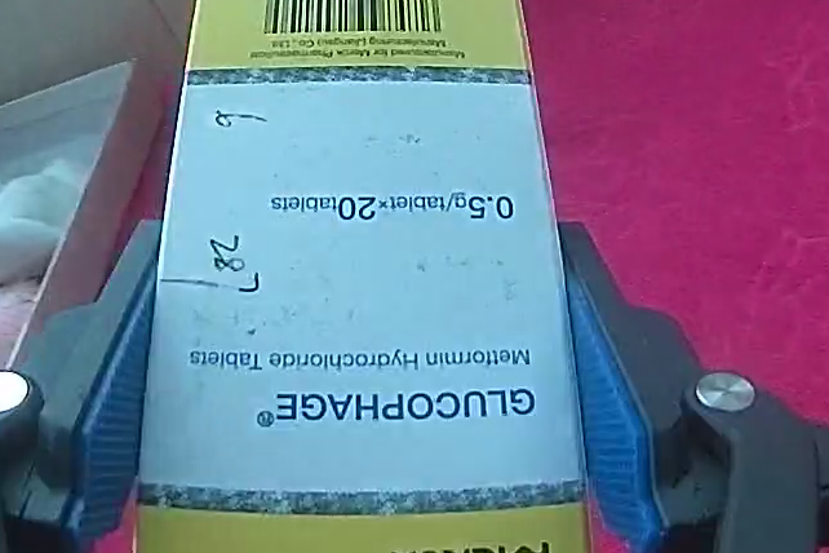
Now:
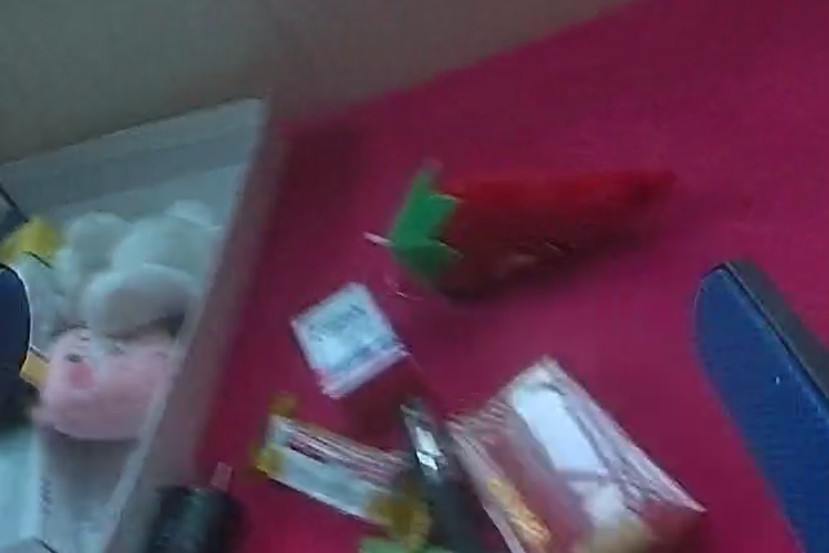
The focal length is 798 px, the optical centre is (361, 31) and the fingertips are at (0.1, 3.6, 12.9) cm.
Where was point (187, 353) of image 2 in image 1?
[46, 298]
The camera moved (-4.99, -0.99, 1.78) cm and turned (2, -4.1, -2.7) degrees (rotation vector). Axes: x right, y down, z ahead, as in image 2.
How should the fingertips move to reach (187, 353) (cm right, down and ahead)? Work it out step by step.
Same point in image 1: (46, 298)
Lens distortion: too large to triangulate
Estimated depth: about 31.4 cm
Right of the camera: about -7.4 cm
Down from the camera: about 13.7 cm
Offset = (right, down, depth) - fingertips = (-7.4, 13.7, 31.4) - (0.1, 3.6, 12.9) = (-7.5, 10.1, 18.5) cm
Between the fingers? no
